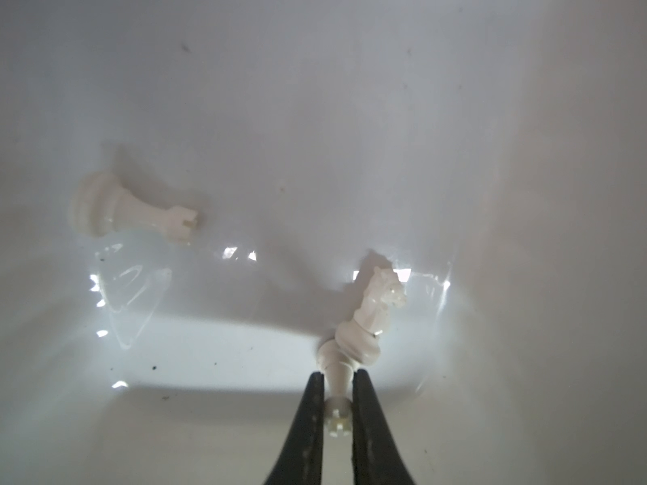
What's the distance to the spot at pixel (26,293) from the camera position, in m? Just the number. 0.094
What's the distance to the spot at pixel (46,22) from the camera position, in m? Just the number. 0.071
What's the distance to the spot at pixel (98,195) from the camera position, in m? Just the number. 0.089
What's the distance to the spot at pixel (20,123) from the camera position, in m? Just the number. 0.079
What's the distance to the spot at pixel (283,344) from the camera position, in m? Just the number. 0.114
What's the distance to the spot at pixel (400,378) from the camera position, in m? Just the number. 0.121
